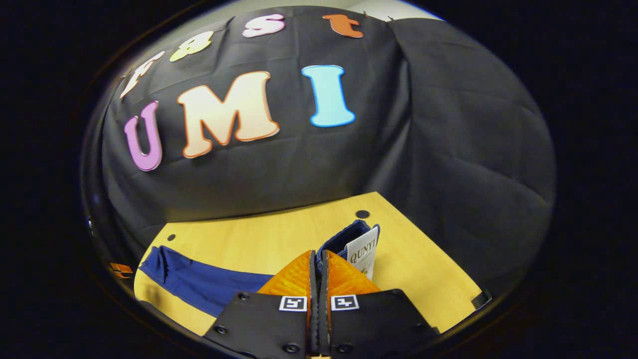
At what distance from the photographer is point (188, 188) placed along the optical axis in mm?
480

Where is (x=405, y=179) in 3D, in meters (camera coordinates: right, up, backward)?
(0.476, 0.026, -0.789)

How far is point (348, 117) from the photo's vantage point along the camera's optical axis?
548 millimetres

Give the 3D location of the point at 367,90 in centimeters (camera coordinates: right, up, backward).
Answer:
(19.2, 42.2, -51.6)

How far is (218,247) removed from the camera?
1.445 ft

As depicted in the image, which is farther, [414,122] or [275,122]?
[414,122]

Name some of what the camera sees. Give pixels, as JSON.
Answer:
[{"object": "white paper tag", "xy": [364, 252]}]

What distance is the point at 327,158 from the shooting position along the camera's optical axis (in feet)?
1.966

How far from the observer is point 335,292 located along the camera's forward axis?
7.3cm

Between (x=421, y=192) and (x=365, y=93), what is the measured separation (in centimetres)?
62.7

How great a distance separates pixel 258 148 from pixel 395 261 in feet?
1.896

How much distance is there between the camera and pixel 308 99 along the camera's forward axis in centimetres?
48.0

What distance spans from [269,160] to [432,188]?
770mm

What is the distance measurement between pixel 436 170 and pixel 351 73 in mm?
625

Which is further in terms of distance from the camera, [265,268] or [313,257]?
[265,268]

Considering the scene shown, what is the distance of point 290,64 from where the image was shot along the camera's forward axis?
0.391 m

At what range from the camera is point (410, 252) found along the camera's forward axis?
1.215ft

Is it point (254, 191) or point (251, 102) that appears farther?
point (254, 191)
